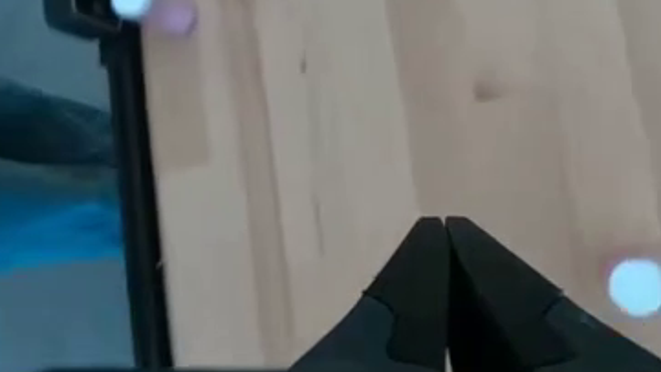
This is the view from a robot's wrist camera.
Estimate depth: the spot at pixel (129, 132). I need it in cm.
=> 45.1 centimeters.
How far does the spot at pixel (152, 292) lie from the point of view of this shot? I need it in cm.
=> Close to 44.4 centimeters.
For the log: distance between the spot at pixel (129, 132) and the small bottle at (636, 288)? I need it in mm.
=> Best guess: 353 millimeters.
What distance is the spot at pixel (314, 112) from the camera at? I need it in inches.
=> The camera is 15.9 inches from the spot at pixel (314, 112).
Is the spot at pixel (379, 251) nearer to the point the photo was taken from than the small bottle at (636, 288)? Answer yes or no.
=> No.
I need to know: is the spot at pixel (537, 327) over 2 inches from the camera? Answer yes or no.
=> Yes.
